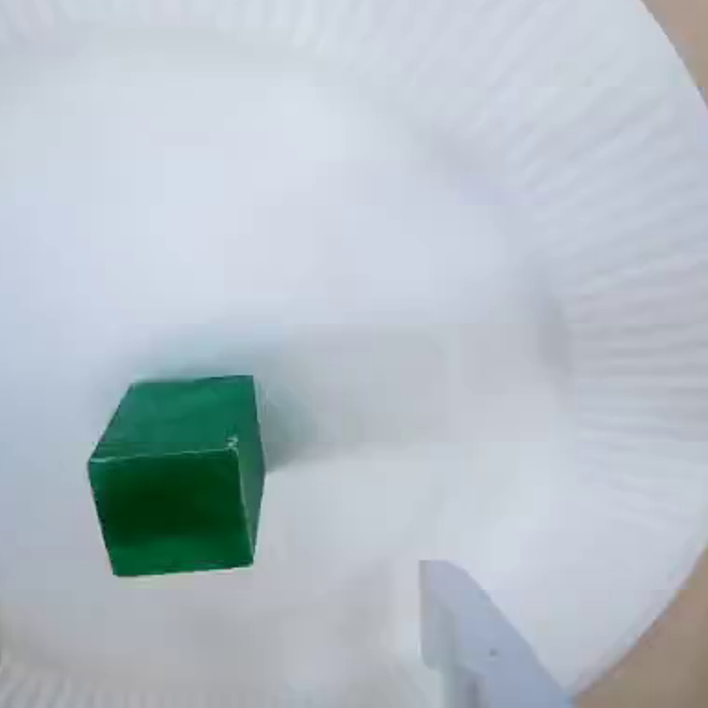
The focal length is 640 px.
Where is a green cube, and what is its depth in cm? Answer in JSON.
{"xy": [178, 476], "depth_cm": 9.4}
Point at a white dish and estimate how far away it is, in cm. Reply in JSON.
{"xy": [609, 191], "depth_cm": 10.2}
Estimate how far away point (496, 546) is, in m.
0.132
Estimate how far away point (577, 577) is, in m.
0.131
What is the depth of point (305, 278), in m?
0.111
